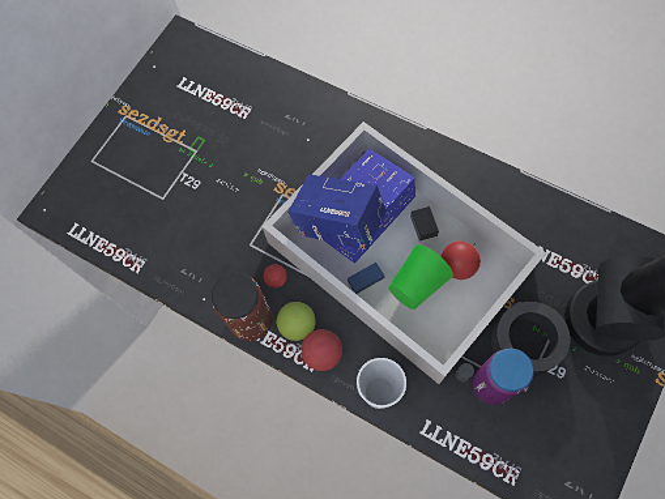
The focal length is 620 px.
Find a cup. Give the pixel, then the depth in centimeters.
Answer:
[380,383], 100.2 centimeters

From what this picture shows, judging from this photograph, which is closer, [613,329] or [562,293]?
[613,329]

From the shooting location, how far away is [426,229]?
3.518 feet

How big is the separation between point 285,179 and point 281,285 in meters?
0.21

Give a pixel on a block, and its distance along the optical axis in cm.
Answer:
(423, 224), 107.6 cm

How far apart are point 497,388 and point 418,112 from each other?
1.37 metres

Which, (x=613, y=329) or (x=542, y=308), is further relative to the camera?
(x=542, y=308)

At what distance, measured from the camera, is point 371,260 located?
108.0 cm

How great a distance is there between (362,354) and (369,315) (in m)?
0.08

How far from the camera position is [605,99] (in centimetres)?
207.3

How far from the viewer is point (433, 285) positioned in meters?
1.00

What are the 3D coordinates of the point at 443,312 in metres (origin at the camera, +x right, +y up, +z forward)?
(0.186, -0.106, 1.041)

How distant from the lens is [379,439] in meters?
1.71

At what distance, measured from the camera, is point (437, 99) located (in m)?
2.10

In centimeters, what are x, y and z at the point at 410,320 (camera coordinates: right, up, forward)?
(13.1, -11.9, 103.8)

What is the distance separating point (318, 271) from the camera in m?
1.00

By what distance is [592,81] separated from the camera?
6.892 ft

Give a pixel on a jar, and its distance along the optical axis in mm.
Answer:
(242, 306), 907 mm

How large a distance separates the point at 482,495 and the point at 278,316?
975 millimetres
